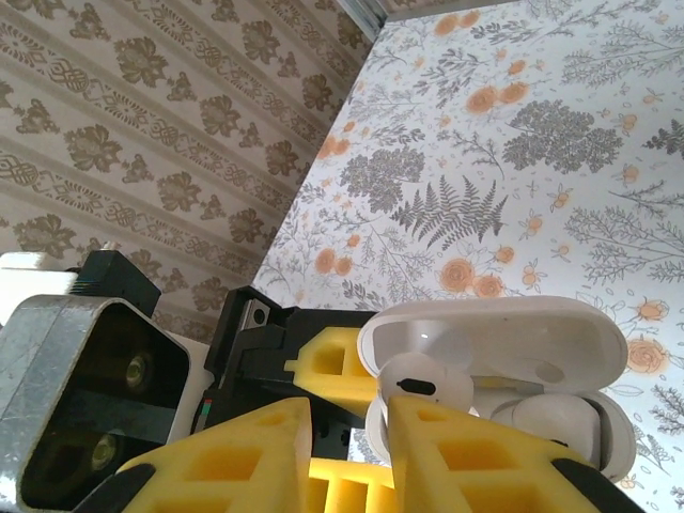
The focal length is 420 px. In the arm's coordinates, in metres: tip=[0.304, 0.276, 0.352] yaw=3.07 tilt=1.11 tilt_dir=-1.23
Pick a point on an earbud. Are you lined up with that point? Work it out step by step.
Earbud: at (419, 386)
Going straight down, the gripper lands at: (623, 467)
Offset right in the image ≈ 0.011 m, after correcting for the viewing angle (in raw pixels, the point is left of the landing spot)
Offset up in the image ≈ 0.007 m
Image right, in the arm's axes = (cos(yaw), sin(yaw)) = (cos(3.07), sin(3.07)) = (-0.997, 0.072)
Image up, in the arm's axes = (-sin(yaw), cos(yaw)) = (-0.072, -0.997)
Move = offset right × image right + offset up × image up = 0.011 × (-0.997, 0.072) + 0.007 × (-0.072, -0.997) = (-0.011, -0.006) m
Target = tip + move = (0.304, 0.276) + (-0.011, -0.006) = (0.293, 0.270) m
Distance to move = √((-0.011)² + (-0.006)²) = 0.013 m
Lined up (within 0.02 m)? 0.013 < 0.02, so yes
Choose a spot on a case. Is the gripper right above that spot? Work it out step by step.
Case: at (502, 332)
Going straight down, the gripper lands at: (623, 467)
Offset right in the image ≈ 0.032 m, after correcting for the viewing angle (in raw pixels, the point is left of the landing spot)
Offset up in the image ≈ 0.015 m
Image right, in the arm's axes = (cos(yaw), sin(yaw)) = (cos(3.07), sin(3.07)) = (-0.997, 0.072)
Image up, in the arm's axes = (-sin(yaw), cos(yaw)) = (-0.072, -0.997)
Move = offset right × image right + offset up × image up = 0.032 × (-0.997, 0.072) + 0.015 × (-0.072, -0.997) = (-0.033, -0.013) m
Target = tip + move = (0.304, 0.276) + (-0.033, -0.013) = (0.271, 0.263) m
Distance to move = √((-0.033)² + (-0.013)²) = 0.035 m
Lined up (within 0.02 m)? 0.035 ≥ 0.02, so no
